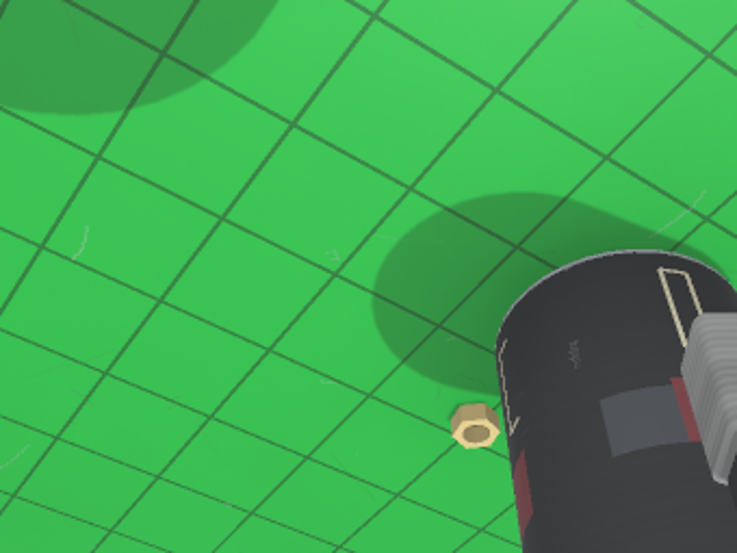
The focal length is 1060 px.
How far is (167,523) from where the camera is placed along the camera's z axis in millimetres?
276

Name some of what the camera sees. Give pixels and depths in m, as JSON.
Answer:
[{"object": "nut", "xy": [475, 426], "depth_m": 0.251}, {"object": "can", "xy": [640, 525], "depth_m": 0.166}]

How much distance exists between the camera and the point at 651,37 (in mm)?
184

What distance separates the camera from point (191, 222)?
0.210 meters

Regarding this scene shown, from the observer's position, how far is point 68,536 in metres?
0.279
